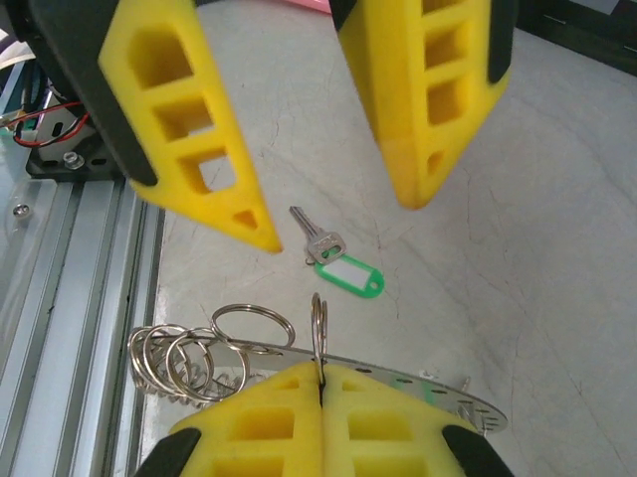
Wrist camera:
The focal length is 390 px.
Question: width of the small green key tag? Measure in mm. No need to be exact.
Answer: 21

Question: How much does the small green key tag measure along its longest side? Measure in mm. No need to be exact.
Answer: 39

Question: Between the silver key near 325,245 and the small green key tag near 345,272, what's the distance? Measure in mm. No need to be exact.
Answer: 23

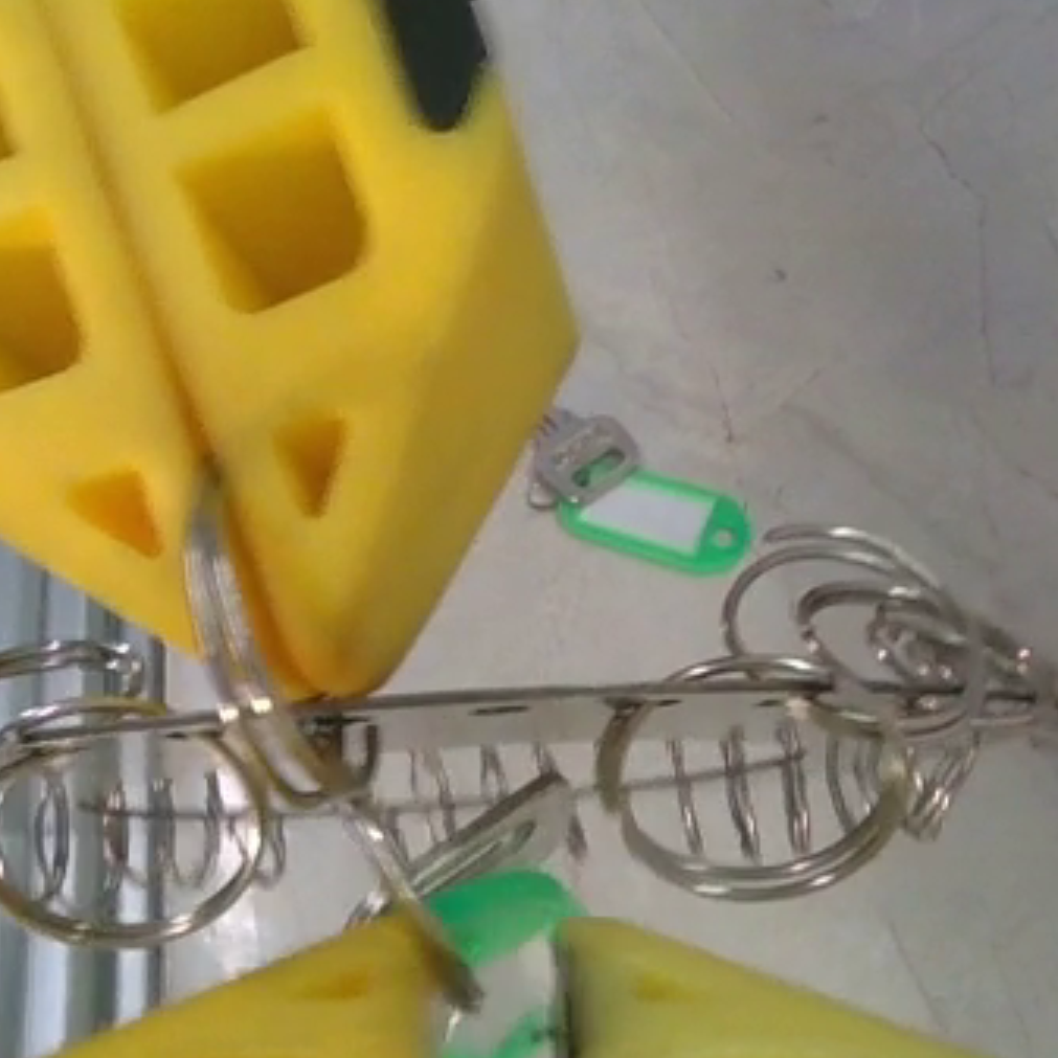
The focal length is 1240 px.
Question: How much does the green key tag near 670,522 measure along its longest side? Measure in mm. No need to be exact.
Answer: 40

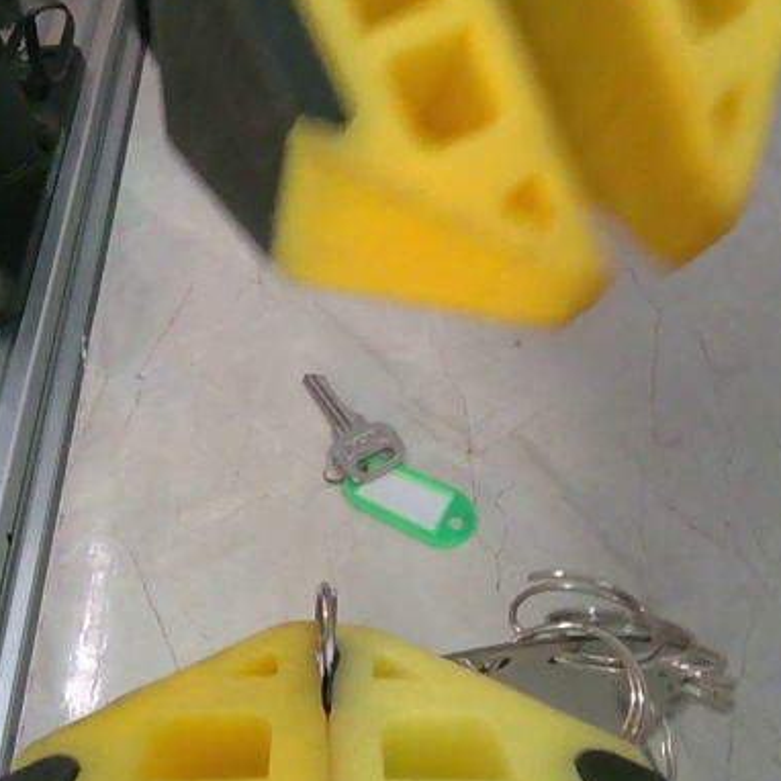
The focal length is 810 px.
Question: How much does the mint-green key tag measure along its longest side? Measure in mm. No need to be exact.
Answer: 39

